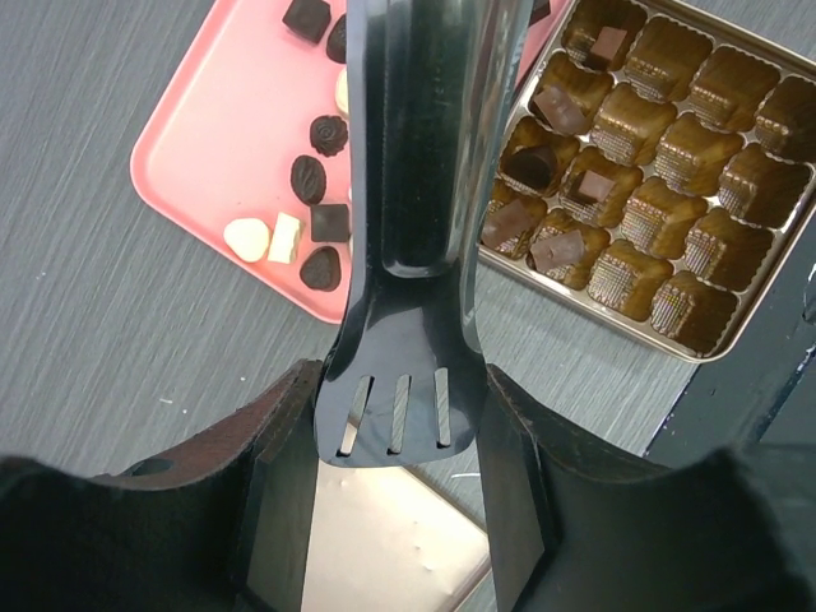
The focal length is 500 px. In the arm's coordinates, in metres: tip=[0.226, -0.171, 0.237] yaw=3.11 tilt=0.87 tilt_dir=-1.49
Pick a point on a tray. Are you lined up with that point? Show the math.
Tray: at (701, 133)
Going straight down, the gripper lands at: (397, 370)
Offset right in the picture: about 0.168 m
Offset up in the picture: about 0.127 m
Picture right, in the arm's axes = (cos(yaw), sin(yaw)) = (cos(3.11), sin(3.11)) = (-1.000, 0.032)
Picture up, in the arm's axes = (-sin(yaw), cos(yaw)) = (-0.032, -1.000)
Move = offset right * picture right + offset up * picture up = 0.168 * (-1.000, 0.032) + 0.127 * (-0.032, -1.000) = (-0.172, -0.122) m
New position = tip + move = (0.226, -0.171) + (-0.172, -0.122) = (0.054, -0.293) m
Length of the move = sqrt((-0.172)^2 + (-0.122)^2) = 0.211 m
Lined up (within 0.02 m)? 0.211 >= 0.02, so no
